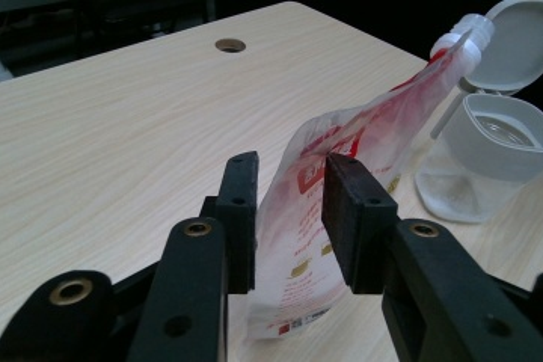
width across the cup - 8.6 centimeters
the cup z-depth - 25.7 centimeters
